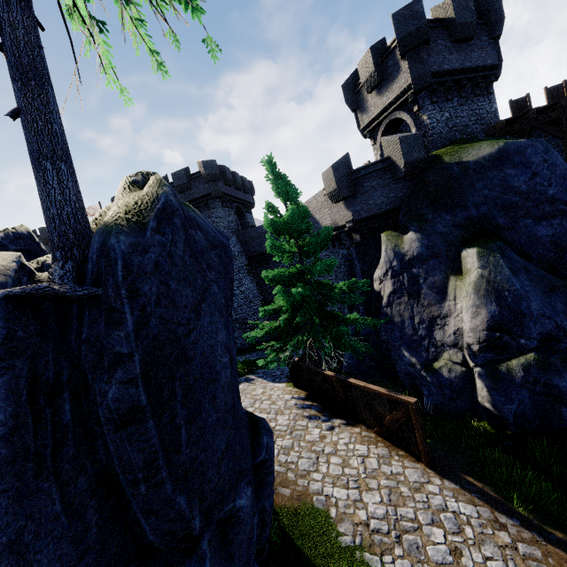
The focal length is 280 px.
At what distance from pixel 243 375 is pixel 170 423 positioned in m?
13.6

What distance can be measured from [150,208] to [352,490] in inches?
317

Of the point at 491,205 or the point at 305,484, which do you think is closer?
the point at 305,484

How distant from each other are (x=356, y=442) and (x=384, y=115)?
57.2ft

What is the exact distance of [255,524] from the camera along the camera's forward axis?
3.88 m

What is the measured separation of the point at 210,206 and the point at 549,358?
24965mm

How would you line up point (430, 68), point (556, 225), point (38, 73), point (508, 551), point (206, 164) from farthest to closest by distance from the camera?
point (206, 164) → point (430, 68) → point (556, 225) → point (508, 551) → point (38, 73)

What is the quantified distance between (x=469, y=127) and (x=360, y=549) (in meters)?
19.0

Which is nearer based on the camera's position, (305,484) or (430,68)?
(305,484)

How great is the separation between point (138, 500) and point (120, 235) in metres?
1.76

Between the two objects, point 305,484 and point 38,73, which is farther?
point 305,484

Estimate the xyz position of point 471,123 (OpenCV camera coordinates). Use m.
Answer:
(10.29, -8.74, 15.49)

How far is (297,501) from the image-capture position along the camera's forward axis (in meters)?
6.86

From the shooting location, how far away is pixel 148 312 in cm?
178

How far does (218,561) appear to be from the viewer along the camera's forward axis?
2.33 metres

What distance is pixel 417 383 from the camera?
39.8ft

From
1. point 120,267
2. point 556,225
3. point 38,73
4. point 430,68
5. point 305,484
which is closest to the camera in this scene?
point 120,267

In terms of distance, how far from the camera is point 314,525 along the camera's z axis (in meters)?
6.35

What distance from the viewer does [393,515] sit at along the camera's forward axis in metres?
6.46

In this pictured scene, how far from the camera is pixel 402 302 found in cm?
1277

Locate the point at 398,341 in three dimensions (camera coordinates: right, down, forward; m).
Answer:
(5.12, 2.59, 12.64)

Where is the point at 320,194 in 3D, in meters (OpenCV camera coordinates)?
(2.37, -5.74, 18.27)

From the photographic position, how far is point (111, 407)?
170 centimetres
